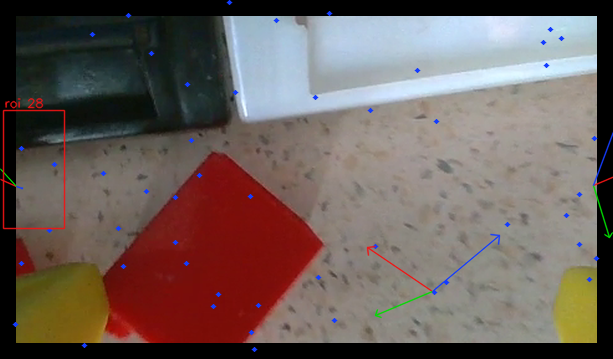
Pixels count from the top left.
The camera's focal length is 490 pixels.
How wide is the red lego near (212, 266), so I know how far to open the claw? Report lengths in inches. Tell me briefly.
roughly 1.5 inches

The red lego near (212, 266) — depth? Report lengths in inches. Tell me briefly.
Somewhere near 3.9 inches.

